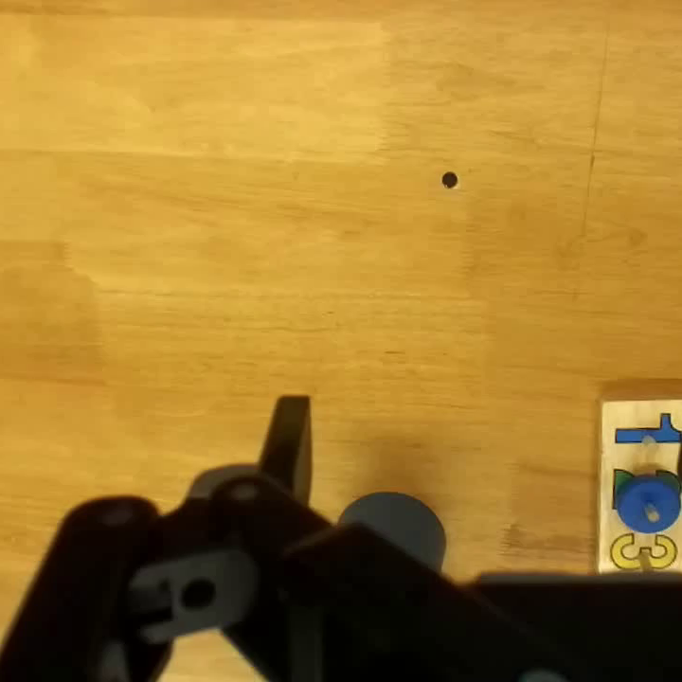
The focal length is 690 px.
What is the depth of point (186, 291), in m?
0.453
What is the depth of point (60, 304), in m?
0.467
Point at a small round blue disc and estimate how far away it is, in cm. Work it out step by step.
Location: (646, 495)
Opposite edges: (616, 504), (680, 504)
Size in pixels = 680 - 616 = 64 px
Real size: about 3.9 cm
Distance = focal length * real size / size in pixels = 690 * 3.9 / 64 = 42.0 cm
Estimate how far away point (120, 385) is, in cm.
47.7
